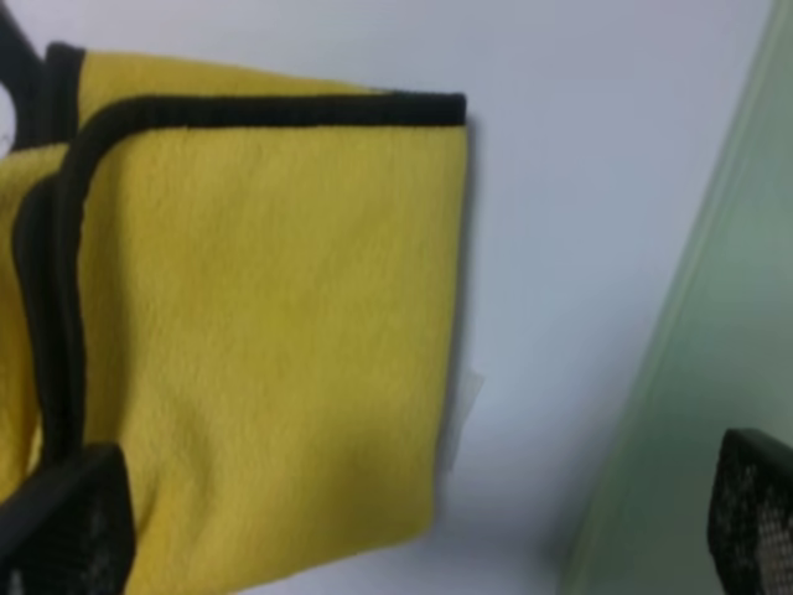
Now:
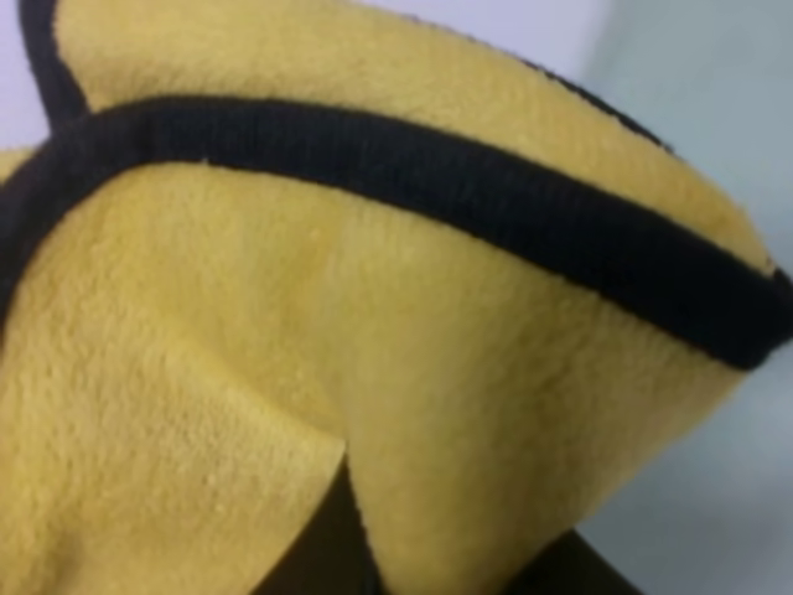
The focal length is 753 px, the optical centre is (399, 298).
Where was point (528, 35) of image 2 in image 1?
[741, 55]
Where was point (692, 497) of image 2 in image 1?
out of view
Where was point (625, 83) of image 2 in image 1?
out of view
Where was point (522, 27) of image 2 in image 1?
[737, 50]
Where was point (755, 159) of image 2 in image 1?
out of view
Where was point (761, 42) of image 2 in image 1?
out of view
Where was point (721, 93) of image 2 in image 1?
out of view
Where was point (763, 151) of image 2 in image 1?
out of view
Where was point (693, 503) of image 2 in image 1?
out of view
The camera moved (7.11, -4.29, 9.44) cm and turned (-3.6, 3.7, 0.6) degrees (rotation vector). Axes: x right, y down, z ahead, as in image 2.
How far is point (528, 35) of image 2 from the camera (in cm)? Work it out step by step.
Same point in image 1: (741, 55)
Lens distortion: small
Corrected for the turn = (741, 55) rotated by (3.6, -3.7, -0.6) degrees = (688, 6)
Shift in x = 688 - 528 = 160 px
Pixels from centre = 688 - 399 = 289 px
Depth = (focal length * move right - pixels from centre * move ahead) / shift = (753 * 7.11 - 289 * 9.44) / 160 = (5353.83 - 2728.16) / 160 = 2625.67 / 160 = 16.4 cm
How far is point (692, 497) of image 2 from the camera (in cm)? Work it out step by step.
Same point in image 1: out of view, so can't triangulate
Estimated depth ≈ 21.4 cm
